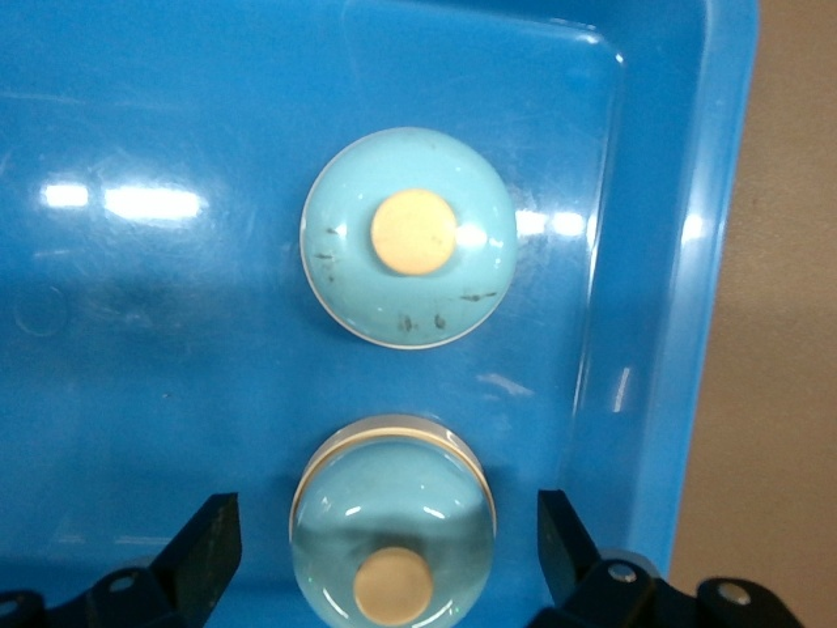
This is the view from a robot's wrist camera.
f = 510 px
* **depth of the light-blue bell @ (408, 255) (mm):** 117
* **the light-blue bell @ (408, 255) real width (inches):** 2
